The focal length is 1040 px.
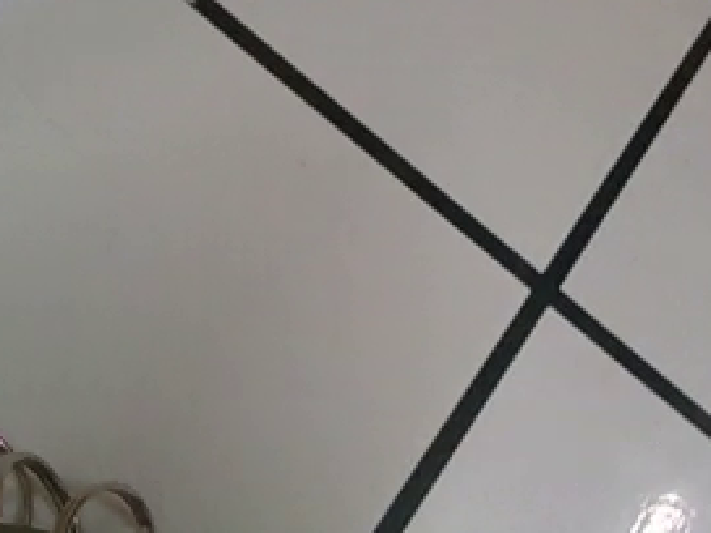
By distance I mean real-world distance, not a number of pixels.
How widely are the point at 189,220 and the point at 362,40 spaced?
46mm

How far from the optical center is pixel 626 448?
174mm

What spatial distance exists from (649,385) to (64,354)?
98mm

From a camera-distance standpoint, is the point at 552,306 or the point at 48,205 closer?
the point at 48,205

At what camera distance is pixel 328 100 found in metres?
0.176

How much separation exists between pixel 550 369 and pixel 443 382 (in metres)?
0.020

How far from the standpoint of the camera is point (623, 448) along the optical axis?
174mm

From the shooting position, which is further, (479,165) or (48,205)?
(479,165)

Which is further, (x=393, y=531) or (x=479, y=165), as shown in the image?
(x=479, y=165)

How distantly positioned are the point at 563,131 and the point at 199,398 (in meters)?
0.083

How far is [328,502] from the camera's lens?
15.7 centimetres

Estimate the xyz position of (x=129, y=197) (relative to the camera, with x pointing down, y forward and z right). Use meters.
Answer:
(-0.011, 0.161, -0.034)

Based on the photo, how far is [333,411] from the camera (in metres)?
0.161

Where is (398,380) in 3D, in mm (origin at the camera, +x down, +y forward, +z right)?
(18, 166, 7)

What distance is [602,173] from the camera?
18.9 centimetres

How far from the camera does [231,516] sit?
0.152m

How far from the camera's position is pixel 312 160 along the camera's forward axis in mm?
172

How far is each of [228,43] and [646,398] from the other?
94 millimetres

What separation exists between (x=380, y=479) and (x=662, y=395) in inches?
2.16

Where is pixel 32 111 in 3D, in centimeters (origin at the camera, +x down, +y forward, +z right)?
(-2.4, 16.0, -4.8)

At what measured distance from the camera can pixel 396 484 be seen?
0.528ft
